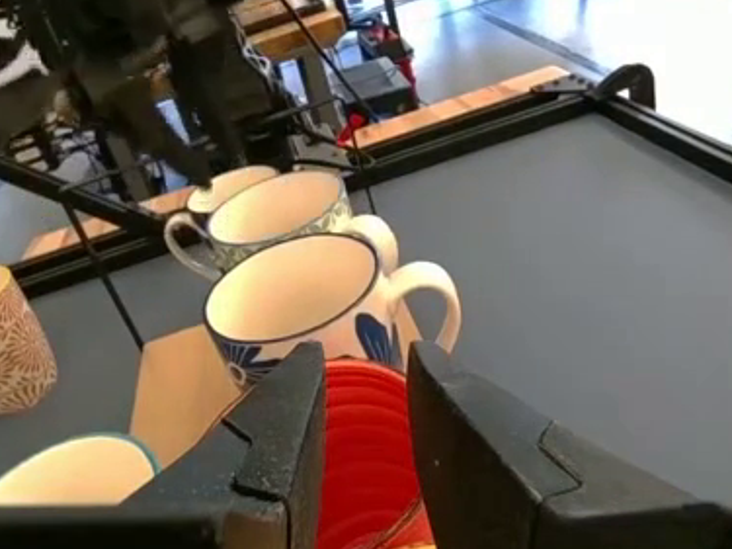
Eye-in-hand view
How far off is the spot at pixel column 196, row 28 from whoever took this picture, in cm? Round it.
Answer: 33 cm
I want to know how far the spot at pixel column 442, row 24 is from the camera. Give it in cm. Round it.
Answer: 457 cm
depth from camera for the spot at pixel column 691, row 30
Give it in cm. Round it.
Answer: 322 cm
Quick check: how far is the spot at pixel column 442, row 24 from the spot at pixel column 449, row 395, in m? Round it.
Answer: 4.86 m
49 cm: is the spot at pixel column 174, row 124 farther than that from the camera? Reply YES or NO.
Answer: NO
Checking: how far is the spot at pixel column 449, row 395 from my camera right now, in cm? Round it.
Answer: 8 cm
